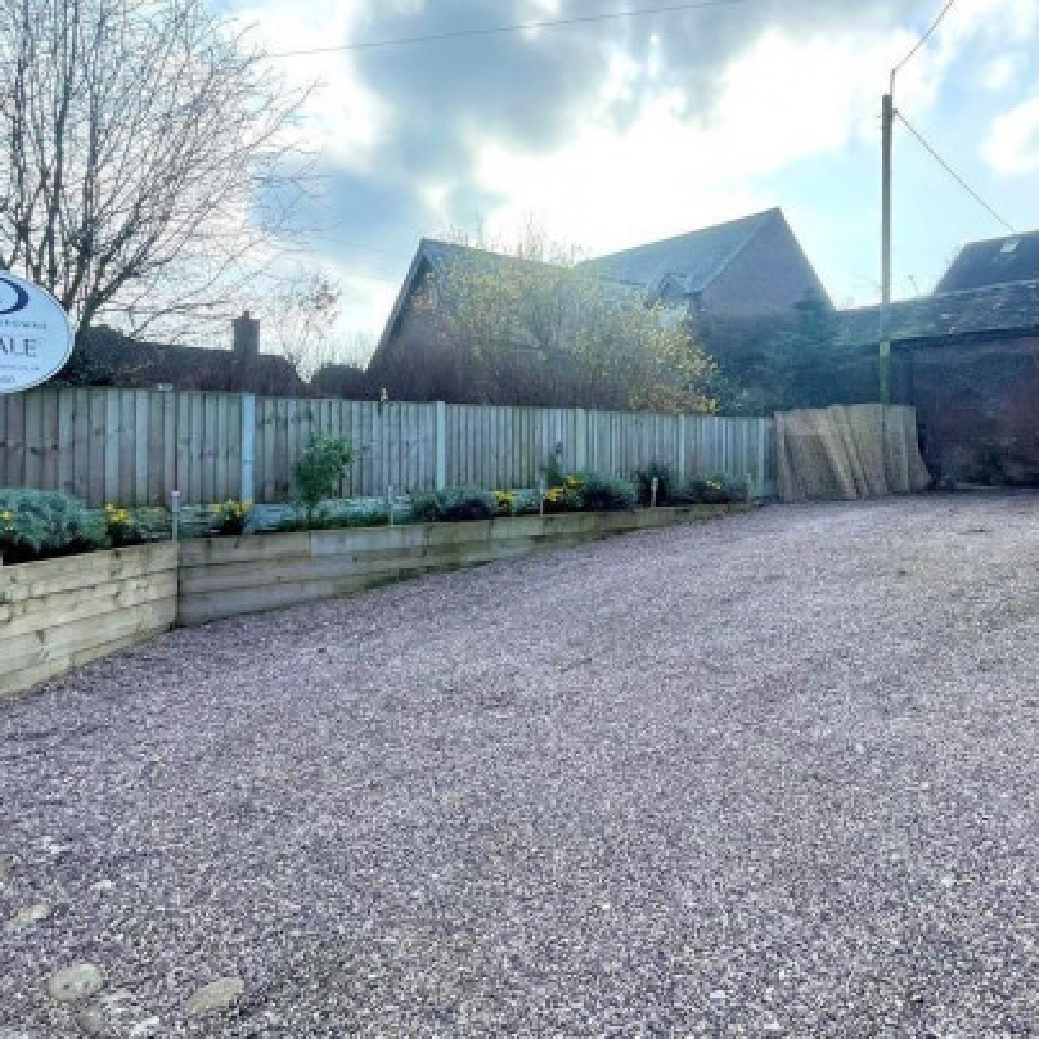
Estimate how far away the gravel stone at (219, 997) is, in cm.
213.9
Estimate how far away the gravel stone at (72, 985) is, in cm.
225.4
